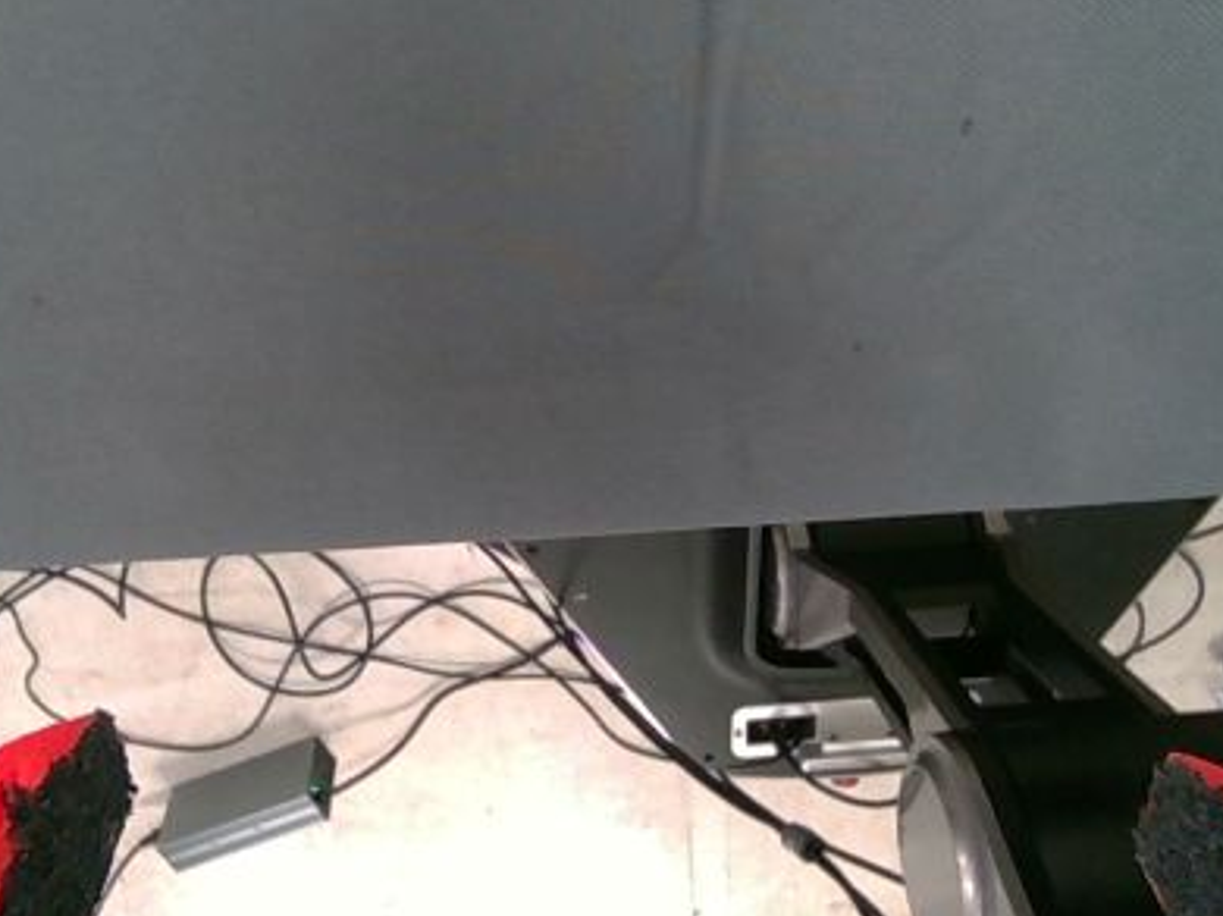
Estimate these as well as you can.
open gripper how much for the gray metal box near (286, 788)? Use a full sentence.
The real width of the gray metal box near (286, 788) is roughly 95 millimetres.
